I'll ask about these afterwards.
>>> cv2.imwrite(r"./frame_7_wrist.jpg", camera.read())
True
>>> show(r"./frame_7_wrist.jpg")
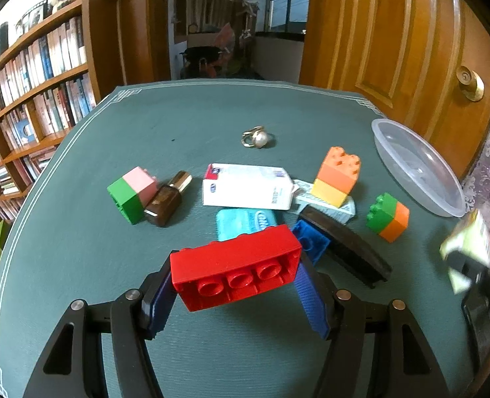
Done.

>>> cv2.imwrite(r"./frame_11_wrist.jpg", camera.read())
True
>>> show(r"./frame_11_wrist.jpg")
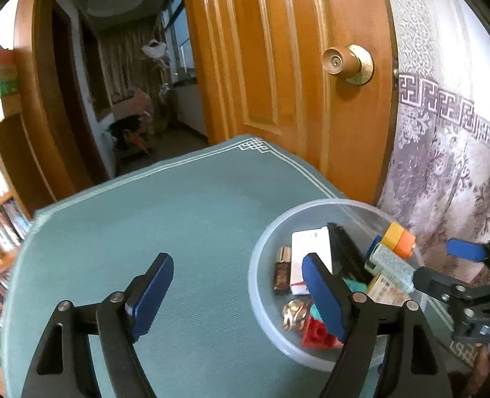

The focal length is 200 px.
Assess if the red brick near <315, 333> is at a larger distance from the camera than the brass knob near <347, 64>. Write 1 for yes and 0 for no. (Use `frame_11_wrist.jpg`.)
0
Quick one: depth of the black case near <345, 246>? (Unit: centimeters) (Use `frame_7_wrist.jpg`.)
14.8 cm
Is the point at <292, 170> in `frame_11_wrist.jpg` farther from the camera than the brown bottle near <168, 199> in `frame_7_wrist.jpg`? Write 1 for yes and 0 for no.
1
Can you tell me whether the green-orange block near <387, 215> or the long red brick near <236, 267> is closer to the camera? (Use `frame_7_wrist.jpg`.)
the long red brick
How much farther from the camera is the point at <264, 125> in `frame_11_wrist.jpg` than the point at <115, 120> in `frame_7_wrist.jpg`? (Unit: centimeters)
26.4 cm
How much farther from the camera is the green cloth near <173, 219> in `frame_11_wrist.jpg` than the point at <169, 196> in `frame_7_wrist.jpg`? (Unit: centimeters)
16.0 cm
